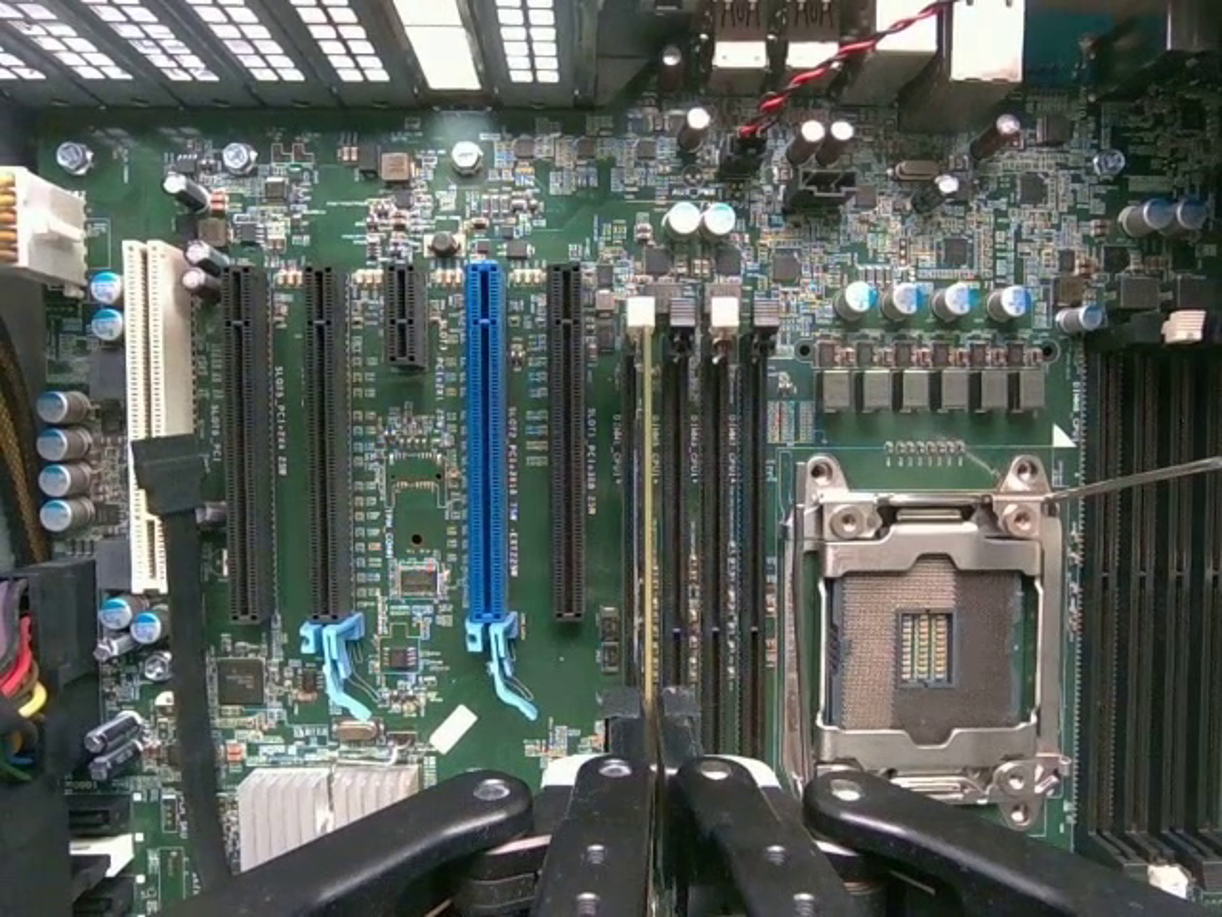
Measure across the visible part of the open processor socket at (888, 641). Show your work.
True size ~ 7.4 cm
Endpoints: (793, 640), (1061, 643)
Apparent size = sqrt((1061 - 793)**2 + (643 - 640)**2) = 268 px
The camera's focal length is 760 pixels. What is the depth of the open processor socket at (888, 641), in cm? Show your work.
Distance from the camera = focal length * true size / apparent size = 760 * 7.4 / 268 = 21.0 cm
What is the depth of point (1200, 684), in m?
0.20
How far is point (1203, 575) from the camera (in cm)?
20.4
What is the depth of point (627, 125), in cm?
19.7
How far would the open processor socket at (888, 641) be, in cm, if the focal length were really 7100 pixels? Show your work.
Distance from the camera = focal length * true size / apparent size = 7100 * 7.4 / 268 = 196.0 cm
